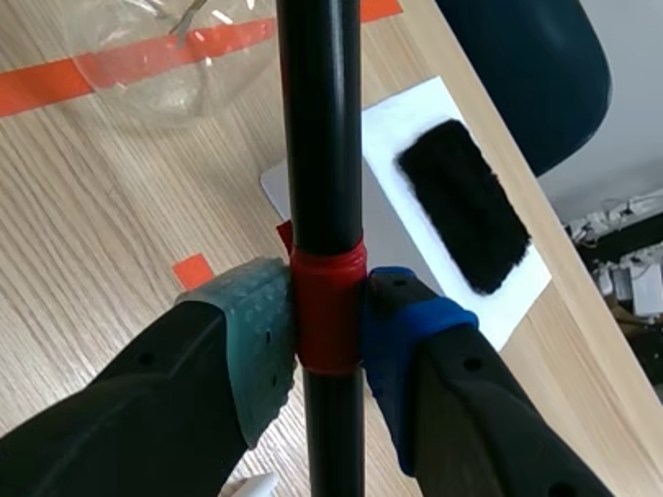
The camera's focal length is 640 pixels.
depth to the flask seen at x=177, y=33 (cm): 37.5
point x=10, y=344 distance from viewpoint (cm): 27.1
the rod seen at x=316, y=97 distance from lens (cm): 10.1
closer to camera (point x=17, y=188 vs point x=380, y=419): point x=17, y=188
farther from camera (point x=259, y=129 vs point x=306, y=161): point x=259, y=129
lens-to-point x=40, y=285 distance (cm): 28.7
